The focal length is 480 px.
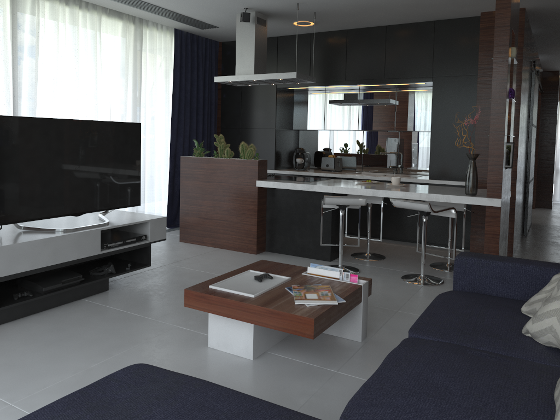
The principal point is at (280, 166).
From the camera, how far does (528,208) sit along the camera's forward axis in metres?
6.30

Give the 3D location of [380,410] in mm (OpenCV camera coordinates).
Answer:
(330, 797, 1581)

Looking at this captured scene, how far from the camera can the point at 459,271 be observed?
2.92 meters

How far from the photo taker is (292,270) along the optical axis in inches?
122

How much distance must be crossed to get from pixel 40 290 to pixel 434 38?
4.60 m

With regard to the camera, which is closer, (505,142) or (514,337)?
(514,337)

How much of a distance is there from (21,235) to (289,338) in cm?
189

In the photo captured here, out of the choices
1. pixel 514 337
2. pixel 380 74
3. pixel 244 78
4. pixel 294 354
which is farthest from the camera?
pixel 380 74

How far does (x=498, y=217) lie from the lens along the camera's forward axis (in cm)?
376

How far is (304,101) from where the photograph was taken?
6.82m

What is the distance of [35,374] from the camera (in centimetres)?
237

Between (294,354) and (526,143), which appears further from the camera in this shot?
(526,143)

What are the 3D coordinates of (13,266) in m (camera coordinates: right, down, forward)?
(-1.63, 0.61, 2.96)

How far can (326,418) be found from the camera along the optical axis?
205 cm

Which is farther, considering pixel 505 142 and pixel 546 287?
pixel 505 142

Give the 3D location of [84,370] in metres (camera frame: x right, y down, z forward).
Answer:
(-0.98, 1.02, 2.42)

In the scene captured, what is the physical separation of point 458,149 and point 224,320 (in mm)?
3671

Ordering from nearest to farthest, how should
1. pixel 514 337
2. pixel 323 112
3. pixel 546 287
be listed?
1. pixel 514 337
2. pixel 546 287
3. pixel 323 112

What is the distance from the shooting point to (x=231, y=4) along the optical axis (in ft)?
16.2

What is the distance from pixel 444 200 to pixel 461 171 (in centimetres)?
157

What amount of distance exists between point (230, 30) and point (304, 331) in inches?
184

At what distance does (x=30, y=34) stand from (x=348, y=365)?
13.5 feet

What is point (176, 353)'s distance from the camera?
104 inches
